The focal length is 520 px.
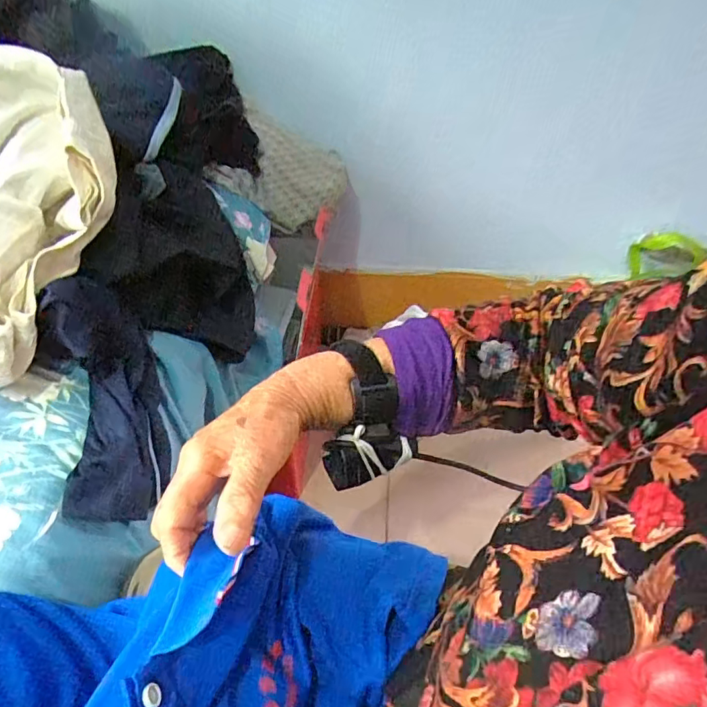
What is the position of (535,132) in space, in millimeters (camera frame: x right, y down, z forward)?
(250, -307, 810)

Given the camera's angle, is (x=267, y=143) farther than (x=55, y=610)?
Yes

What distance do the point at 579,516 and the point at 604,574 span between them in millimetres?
33

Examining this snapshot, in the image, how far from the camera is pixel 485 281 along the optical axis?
3.924ft

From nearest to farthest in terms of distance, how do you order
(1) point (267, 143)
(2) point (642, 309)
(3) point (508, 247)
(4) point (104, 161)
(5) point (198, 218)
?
(2) point (642, 309)
(4) point (104, 161)
(5) point (198, 218)
(1) point (267, 143)
(3) point (508, 247)

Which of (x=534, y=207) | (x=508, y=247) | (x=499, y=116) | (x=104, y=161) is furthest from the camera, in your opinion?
(x=508, y=247)

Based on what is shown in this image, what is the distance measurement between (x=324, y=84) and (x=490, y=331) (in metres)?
0.44

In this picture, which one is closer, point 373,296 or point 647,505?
point 647,505

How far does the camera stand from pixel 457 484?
36.06 inches

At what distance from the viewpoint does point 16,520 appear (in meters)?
0.38

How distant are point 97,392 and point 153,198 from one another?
10.97 inches

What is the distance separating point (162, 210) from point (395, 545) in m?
0.48

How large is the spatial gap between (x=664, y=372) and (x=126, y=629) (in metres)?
0.38

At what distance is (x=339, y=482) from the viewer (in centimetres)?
37.6

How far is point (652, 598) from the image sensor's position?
0.622 feet

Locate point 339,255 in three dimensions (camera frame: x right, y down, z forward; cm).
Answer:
(-3.4, -18.6, 104.5)

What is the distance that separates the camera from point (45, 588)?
1.178 ft

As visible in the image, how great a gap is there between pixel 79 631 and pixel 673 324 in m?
0.42

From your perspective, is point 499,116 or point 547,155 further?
point 547,155

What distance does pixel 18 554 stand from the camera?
0.36 m

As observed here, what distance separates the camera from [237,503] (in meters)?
0.28

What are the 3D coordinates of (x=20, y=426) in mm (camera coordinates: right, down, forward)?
(-310, 68, 441)

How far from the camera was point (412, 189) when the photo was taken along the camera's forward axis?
0.88 m
